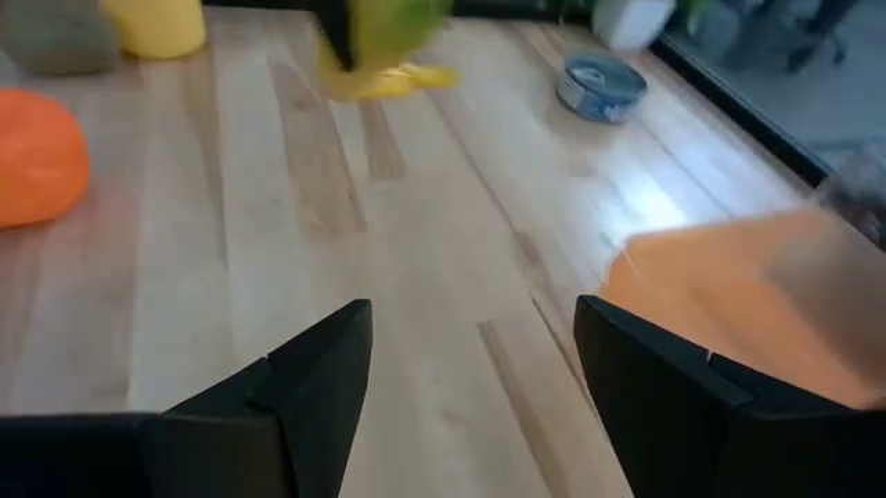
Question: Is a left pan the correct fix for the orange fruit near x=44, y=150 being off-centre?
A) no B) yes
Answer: B

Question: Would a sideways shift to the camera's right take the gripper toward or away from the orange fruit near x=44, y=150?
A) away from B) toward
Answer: A

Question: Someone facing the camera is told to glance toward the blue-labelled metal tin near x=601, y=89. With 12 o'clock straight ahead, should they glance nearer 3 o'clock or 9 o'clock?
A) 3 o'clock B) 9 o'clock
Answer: B

